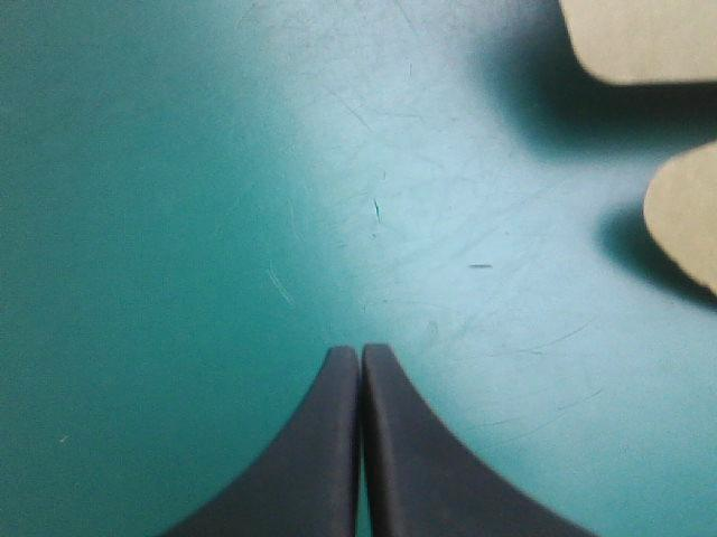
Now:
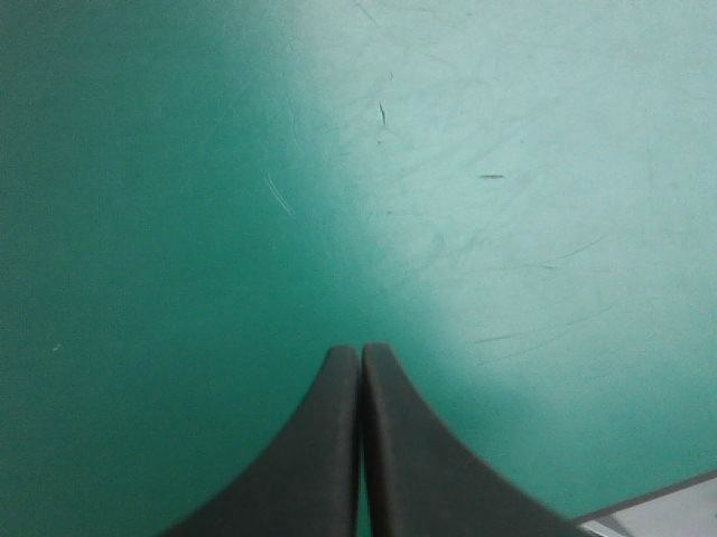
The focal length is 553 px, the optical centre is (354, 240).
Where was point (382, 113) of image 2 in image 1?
[376, 208]
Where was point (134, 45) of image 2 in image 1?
[148, 149]
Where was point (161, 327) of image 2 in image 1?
[165, 417]
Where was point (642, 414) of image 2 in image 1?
[637, 500]
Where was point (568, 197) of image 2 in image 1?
[553, 285]
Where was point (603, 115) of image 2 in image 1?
[580, 209]
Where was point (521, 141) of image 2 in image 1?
[506, 233]
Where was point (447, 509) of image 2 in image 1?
on the gripper
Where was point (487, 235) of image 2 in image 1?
[479, 322]
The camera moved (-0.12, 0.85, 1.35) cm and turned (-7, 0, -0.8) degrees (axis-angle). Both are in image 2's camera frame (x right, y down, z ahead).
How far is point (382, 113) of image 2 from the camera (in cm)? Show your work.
In image 1: (376, 208)
Lens distortion: small
Corrected for the turn = (376, 208) rotated by (7, 0, 0.8) degrees = (377, 140)
Shift in y = 140 - 113 = 27 px
Pixels from centre = 140 - 240 = -100 px
Depth = (focal length * move down - pixels from centre * move ahead) / shift = (553 * 0.85 - (-100) * 1.35) / 27 = (470.05 - (-135)) / 27 = 605.05 / 27 = 22.4 cm
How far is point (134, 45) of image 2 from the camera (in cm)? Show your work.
In image 1: (148, 149)
Lens distortion: small
Corrected for the turn = (148, 149) rotated by (7, 0, 0.8) degrees = (144, 75)
Shift in y = 75 - 45 = 30 px
Pixels from centre = 75 - 240 = -165 px
Depth = (focal length * move down - pixels from centre * move ahead) / shift = (553 * 0.85 - (-165) * 1.35) / 30 = (470.05 - (-222.75)) / 30 = 692.8 / 30 = 23.1 cm
